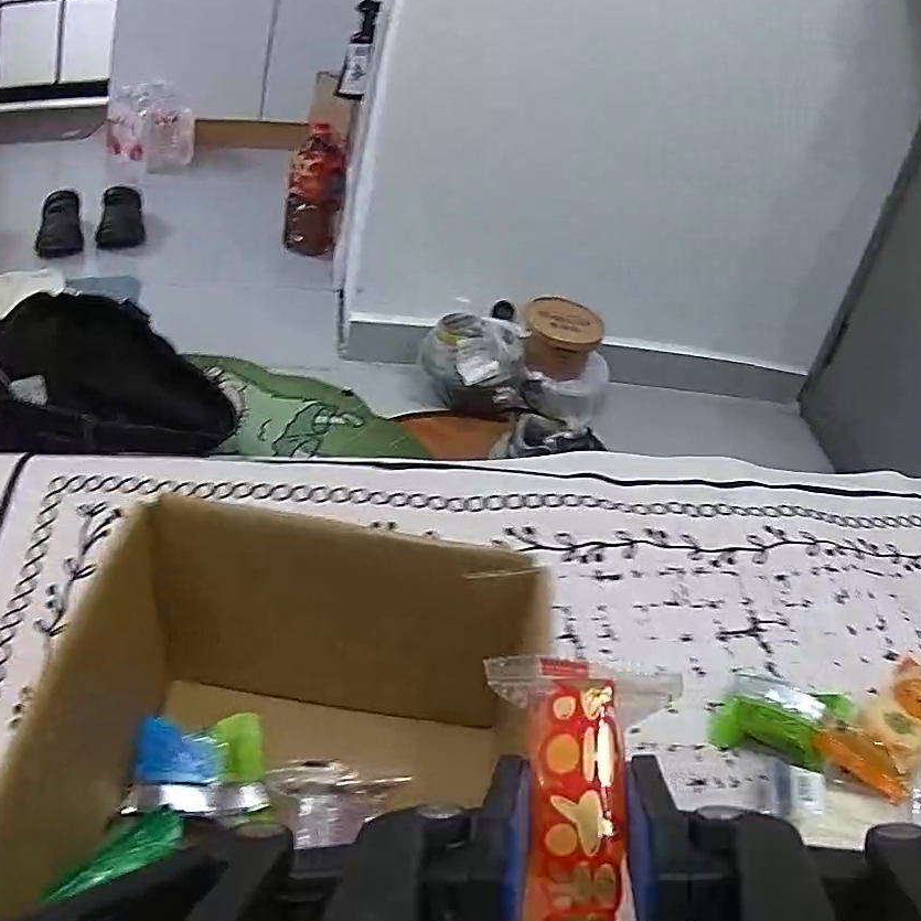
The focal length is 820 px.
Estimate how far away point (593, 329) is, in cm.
129.4
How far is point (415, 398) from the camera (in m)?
1.304
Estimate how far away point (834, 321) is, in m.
1.527
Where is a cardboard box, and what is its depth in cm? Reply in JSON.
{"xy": [357, 636], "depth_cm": 30.8}
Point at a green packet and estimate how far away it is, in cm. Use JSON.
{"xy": [768, 711], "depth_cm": 35.9}
